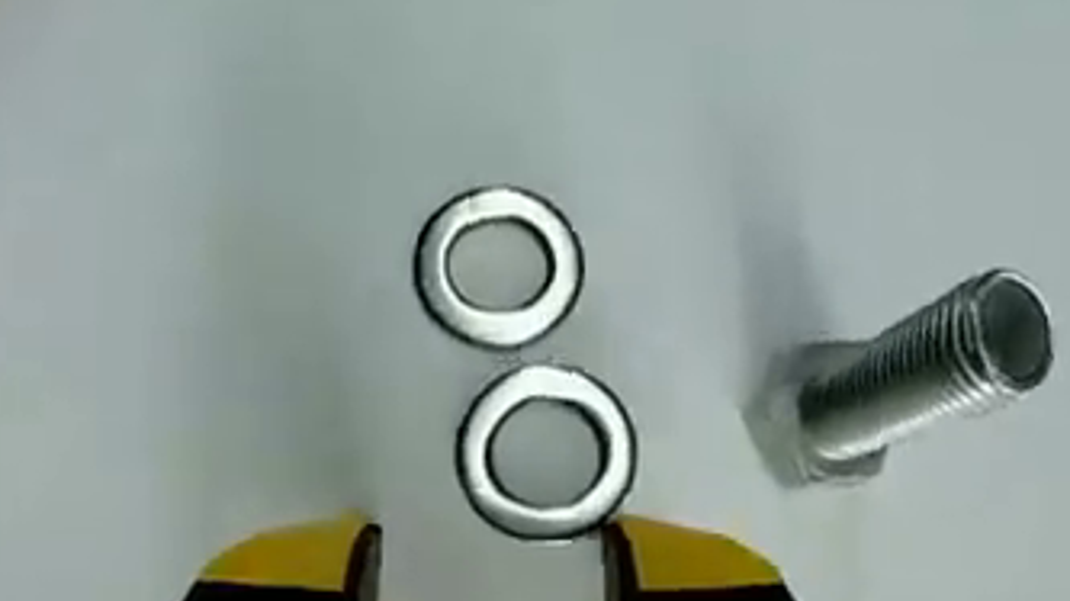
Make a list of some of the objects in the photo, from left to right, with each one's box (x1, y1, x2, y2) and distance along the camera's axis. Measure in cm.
metal washer: [415, 186, 585, 350]; 15.4 cm
metal washer: [456, 363, 636, 540]; 13.7 cm
silver metal bolt: [752, 270, 1054, 479]; 6.9 cm

